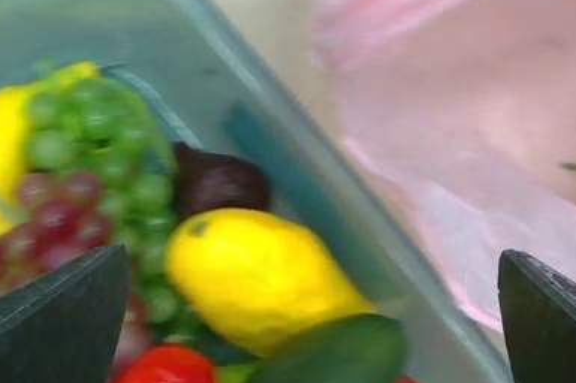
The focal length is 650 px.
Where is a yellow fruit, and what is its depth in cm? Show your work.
Pixel: (253, 271)
Edges: (207, 211), (300, 331)
Span in pixels = √((300 - 207)² + (331 - 211)²) = 152 px
True span ≈ 6.7 cm
Depth = focal length × true span / span in pixels = 650 × 6.7 / 152 = 28.7 cm
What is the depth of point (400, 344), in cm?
28.3
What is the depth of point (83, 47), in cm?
33.3
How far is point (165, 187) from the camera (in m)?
0.306
